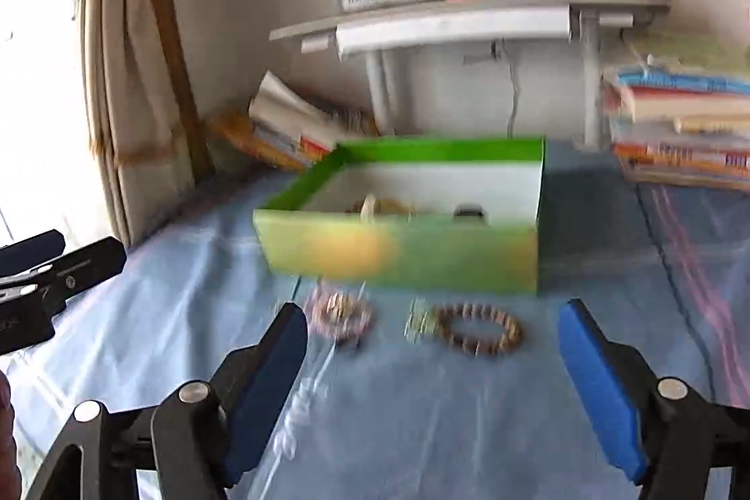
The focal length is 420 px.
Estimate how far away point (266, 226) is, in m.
0.386
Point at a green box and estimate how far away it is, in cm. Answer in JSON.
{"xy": [308, 231], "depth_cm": 37.3}
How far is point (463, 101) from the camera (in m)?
0.717
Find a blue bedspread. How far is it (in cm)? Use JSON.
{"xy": [428, 490], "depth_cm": 19.8}
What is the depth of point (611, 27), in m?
0.546
